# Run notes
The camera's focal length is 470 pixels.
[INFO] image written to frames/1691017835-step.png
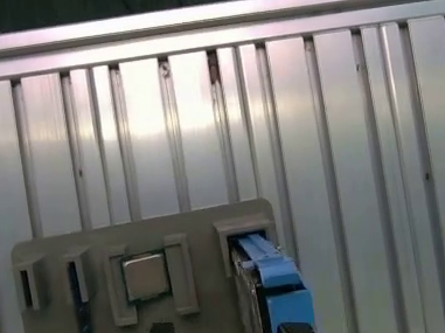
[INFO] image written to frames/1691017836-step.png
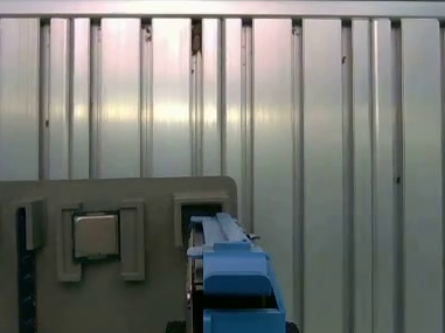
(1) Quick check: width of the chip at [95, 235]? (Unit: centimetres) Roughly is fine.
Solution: That'd be about 3 cm.
